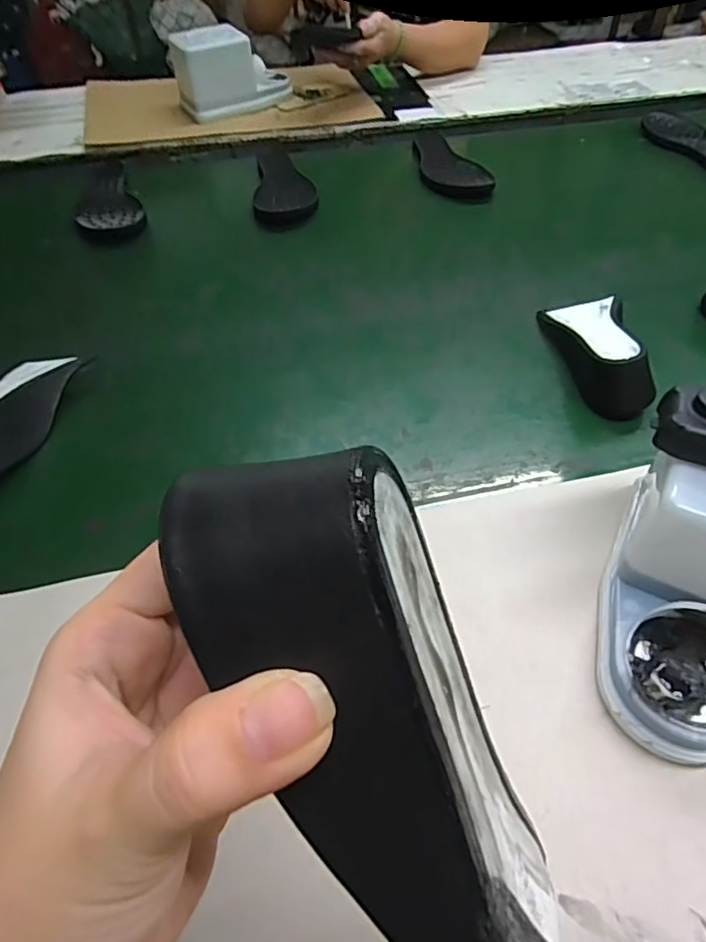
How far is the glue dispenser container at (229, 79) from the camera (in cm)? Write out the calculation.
Endpoints: (180, 104), (289, 78)
True size ≈ 18.6 cm
Size in pixels = sqrt((289 - 180)^2 + (104 - 78)^2) = 112 px
Focal length ≈ 570 px
Depth = focal length * true size / size in pixels = 570 * 18.6 / 112 = 94.7 cm
